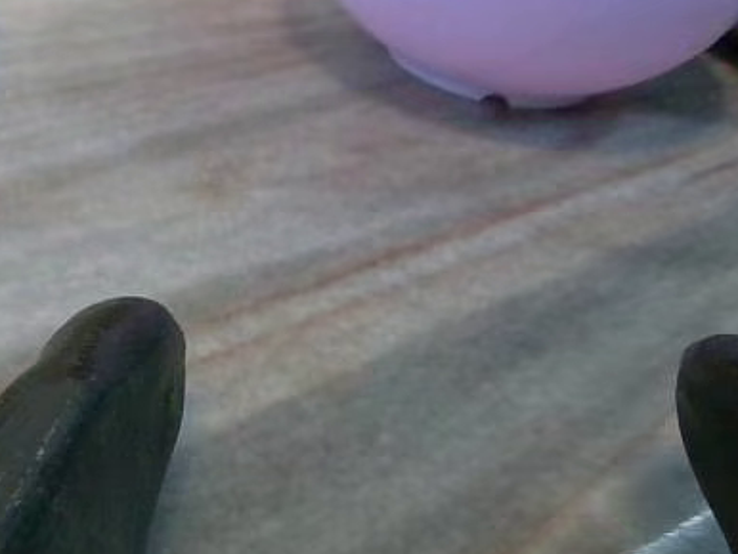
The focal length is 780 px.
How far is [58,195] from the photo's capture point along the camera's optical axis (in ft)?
0.504

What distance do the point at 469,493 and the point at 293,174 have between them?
86mm

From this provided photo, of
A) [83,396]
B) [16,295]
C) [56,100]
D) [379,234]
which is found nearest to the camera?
[83,396]

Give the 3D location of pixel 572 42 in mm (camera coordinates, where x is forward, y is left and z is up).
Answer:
(181, -47, 54)

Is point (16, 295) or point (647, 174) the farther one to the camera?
point (647, 174)

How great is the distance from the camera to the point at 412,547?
0.338 feet

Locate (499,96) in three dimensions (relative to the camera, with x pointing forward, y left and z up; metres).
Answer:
(0.212, -0.036, 0.049)

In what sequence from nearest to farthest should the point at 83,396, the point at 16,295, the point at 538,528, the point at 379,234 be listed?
the point at 83,396
the point at 538,528
the point at 16,295
the point at 379,234

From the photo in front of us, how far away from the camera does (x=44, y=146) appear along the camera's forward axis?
6.59 inches

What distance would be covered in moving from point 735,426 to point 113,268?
103mm

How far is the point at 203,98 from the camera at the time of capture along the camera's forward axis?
194 millimetres

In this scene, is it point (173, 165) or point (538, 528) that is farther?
point (173, 165)

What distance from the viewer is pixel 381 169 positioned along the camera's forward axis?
17.9 cm

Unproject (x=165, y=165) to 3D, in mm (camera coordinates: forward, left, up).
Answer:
(168, 44, 24)

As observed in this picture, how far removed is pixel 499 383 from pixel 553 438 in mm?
13

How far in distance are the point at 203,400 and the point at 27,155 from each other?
0.079 meters

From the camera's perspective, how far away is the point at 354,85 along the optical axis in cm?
21.2

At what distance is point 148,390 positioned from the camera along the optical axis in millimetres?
87

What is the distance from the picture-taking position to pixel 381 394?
124 mm

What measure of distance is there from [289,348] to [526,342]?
0.138ft

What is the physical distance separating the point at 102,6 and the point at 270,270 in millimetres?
131

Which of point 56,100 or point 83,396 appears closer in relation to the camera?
point 83,396

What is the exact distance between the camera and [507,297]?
5.81 inches
